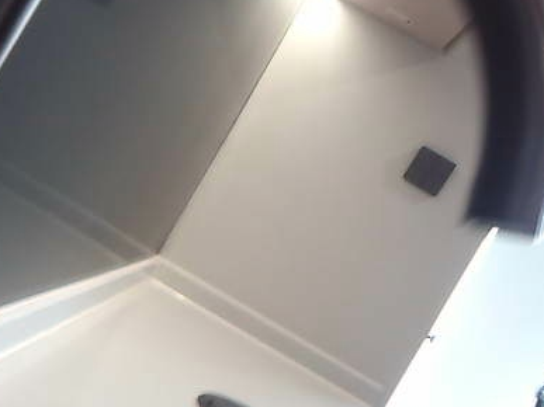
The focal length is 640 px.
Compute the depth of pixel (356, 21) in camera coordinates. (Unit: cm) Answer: Approx. 141.3 cm
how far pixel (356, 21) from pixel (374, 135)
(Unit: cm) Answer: Approx. 25.3 cm
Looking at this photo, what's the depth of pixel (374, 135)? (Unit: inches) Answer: Approx. 55.4 in
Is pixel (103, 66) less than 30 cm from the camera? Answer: No
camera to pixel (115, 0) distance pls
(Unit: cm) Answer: Approx. 56.1 cm
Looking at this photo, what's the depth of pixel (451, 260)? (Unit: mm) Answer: Approx. 1393 mm
